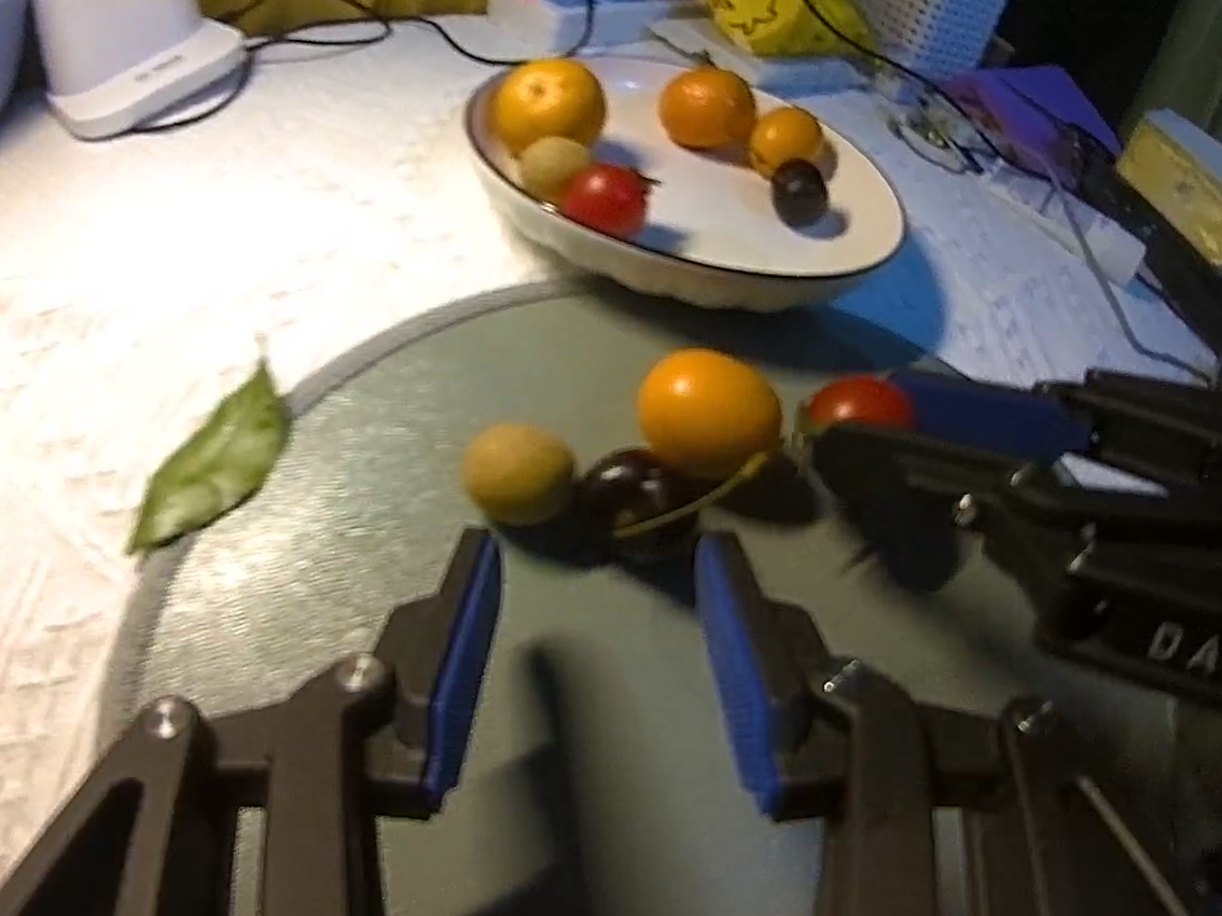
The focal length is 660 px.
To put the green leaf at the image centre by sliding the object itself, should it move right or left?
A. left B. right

B.

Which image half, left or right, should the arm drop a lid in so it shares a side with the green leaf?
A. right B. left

B.

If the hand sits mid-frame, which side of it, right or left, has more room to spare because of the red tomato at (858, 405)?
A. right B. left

B.

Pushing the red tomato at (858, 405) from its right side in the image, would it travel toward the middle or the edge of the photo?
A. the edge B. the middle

B.

